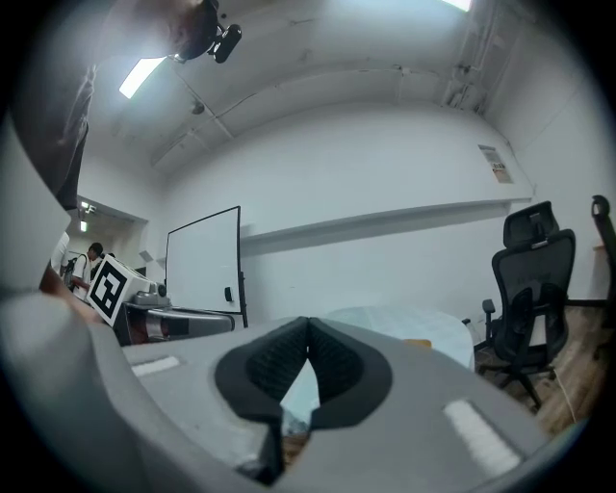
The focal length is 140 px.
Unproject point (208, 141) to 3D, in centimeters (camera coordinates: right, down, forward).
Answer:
(-152.9, -159.0, 167.1)

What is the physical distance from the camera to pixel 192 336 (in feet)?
0.408

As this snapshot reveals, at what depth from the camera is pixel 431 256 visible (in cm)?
106.6

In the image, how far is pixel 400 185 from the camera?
109.8 centimetres

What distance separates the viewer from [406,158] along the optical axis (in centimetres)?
113.4

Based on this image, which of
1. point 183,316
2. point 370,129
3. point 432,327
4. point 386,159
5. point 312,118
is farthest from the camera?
point 312,118

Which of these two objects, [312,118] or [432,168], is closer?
[432,168]

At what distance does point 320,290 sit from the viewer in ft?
4.058

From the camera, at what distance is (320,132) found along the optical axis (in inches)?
55.46

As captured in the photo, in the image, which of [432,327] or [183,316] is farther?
[432,327]

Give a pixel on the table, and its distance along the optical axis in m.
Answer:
(414, 322), 0.602 m

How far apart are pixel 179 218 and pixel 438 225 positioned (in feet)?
10.373

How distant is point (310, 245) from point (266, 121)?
6.154 feet

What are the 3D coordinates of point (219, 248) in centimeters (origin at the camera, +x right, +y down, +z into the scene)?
(-77.6, 3.5, 115.7)

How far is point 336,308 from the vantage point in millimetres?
1175

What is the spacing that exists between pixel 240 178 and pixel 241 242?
2.440 ft

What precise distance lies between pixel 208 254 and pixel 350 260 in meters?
1.290

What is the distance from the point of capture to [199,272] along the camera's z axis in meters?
1.167
